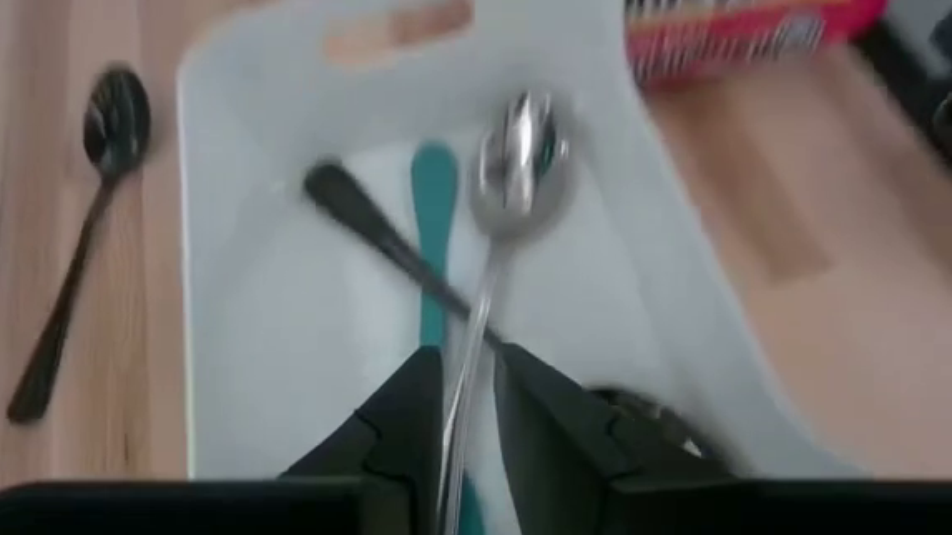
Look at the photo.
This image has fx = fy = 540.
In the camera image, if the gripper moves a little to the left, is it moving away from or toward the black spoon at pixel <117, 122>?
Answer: Toward.
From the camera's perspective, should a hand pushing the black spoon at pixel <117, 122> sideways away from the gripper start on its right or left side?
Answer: Right.
